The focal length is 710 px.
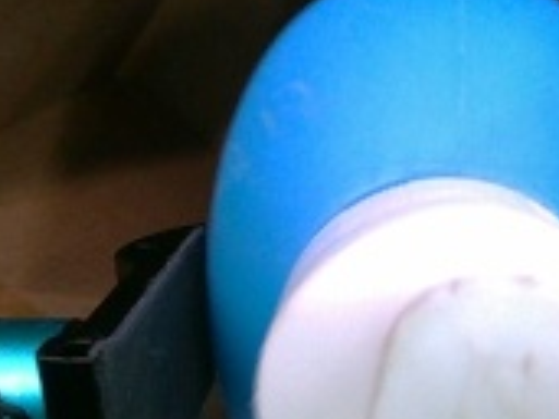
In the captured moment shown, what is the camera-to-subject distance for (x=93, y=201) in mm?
162

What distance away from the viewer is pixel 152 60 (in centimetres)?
24.1

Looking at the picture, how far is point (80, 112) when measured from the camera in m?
0.19

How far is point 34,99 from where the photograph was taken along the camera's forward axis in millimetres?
167

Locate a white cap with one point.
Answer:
(459, 374)

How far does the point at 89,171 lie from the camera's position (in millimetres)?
172

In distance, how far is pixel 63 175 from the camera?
0.16 metres

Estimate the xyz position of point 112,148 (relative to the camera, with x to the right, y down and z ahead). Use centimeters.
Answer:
(-4.2, -1.5, 19.0)

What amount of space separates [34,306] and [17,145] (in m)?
0.05

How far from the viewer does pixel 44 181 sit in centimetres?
15.5

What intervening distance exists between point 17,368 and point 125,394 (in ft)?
0.04

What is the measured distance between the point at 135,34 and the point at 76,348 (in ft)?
0.57

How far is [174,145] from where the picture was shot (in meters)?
0.22

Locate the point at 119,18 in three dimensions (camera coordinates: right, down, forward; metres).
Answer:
(-0.040, -0.049, 0.192)

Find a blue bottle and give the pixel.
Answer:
[436,178]
